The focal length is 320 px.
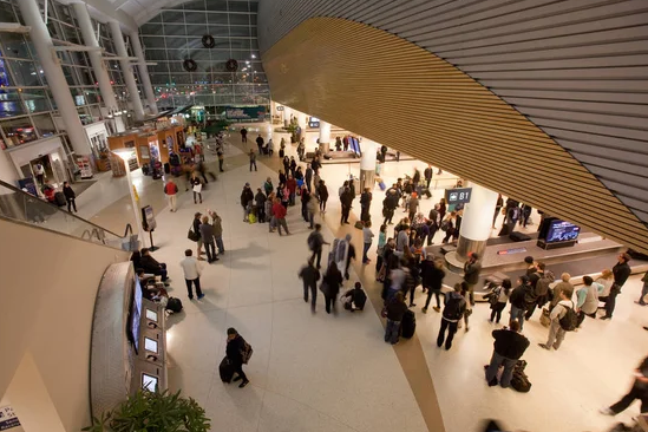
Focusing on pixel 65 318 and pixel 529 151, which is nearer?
pixel 65 318

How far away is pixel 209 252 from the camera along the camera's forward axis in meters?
8.41

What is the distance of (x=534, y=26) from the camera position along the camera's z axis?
158 inches

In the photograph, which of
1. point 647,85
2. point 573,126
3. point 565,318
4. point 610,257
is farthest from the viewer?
point 610,257

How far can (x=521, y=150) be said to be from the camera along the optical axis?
4.76 metres

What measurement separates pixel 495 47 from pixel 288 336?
569 centimetres

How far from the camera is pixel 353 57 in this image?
9328mm

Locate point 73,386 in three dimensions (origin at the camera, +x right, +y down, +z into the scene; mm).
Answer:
(-2738, 1864, 3423)

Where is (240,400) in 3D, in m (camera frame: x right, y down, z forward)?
(-1.25, 2.75, 4.74)

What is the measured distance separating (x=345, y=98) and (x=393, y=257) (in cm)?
664

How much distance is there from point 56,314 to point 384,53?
7.78 metres

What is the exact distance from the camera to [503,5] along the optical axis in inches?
172

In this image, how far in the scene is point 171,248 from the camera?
909cm

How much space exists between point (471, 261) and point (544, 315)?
1663 millimetres

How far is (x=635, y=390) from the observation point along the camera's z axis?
4.36 meters

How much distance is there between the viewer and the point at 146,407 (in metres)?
3.28

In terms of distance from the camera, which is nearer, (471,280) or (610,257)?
(471,280)

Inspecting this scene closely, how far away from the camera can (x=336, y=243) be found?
7159 millimetres

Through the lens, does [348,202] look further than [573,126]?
Yes

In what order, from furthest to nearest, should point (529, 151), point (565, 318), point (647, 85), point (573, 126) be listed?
point (565, 318) > point (529, 151) > point (573, 126) > point (647, 85)

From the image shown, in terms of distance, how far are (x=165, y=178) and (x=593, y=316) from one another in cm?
1655

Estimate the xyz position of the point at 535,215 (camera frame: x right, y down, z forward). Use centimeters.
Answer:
(771, -2, 1212)

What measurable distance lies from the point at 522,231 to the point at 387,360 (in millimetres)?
7782
